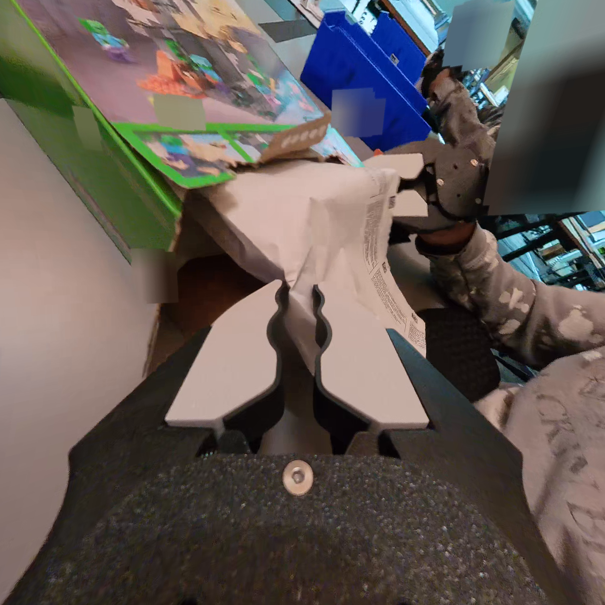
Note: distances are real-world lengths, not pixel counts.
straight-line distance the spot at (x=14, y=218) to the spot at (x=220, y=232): 13 cm
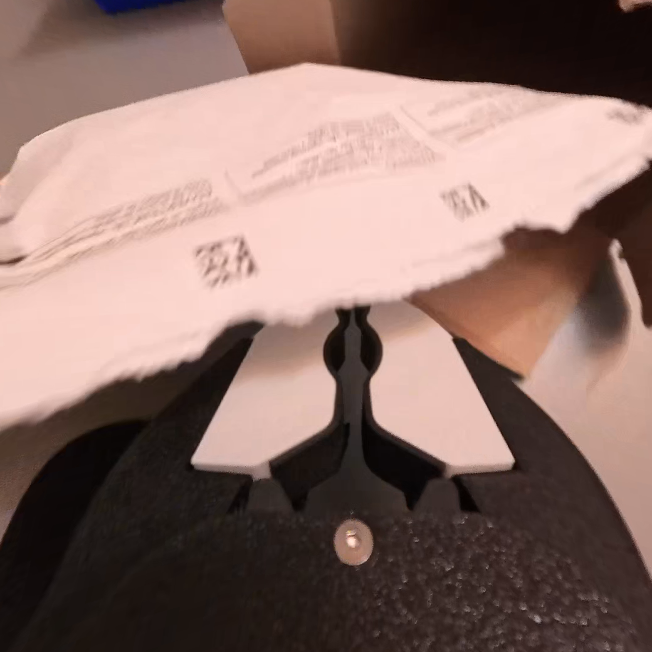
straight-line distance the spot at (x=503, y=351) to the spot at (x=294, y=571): 15 cm
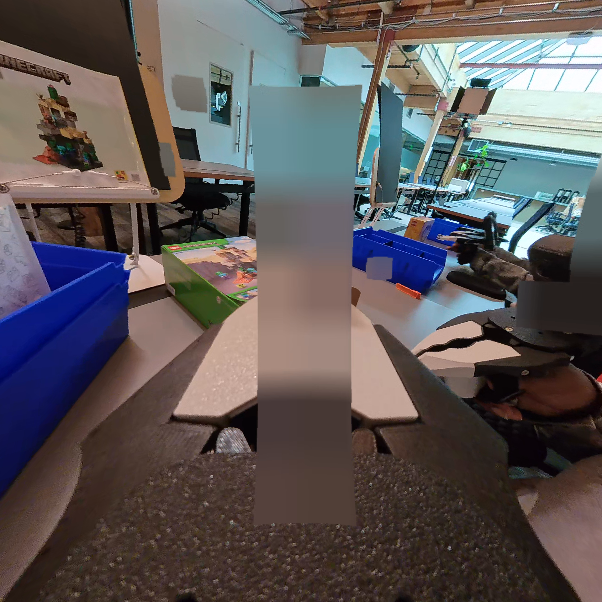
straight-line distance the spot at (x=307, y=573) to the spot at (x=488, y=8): 601 cm
